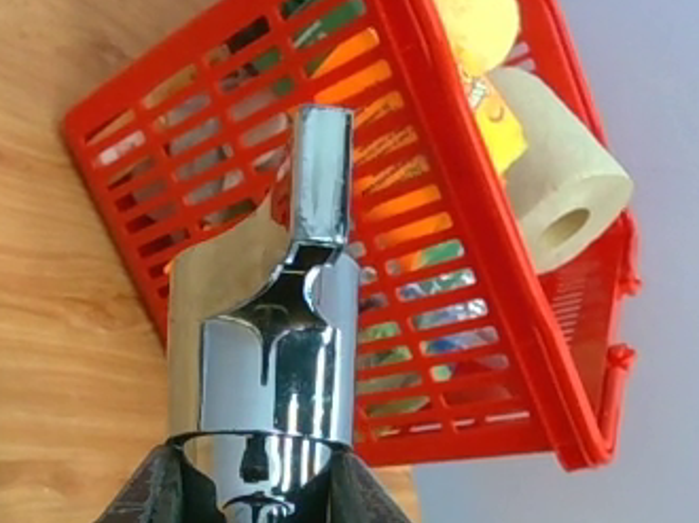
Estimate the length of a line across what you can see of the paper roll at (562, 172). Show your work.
Real size ≈ 13.1 cm
Edge pixels: (522, 70), (590, 243)
Apparent size = √((590 - 522)² + (243 - 70)²) = 186 px
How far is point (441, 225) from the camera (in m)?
0.461
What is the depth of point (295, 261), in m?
0.127
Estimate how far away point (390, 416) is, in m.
0.525
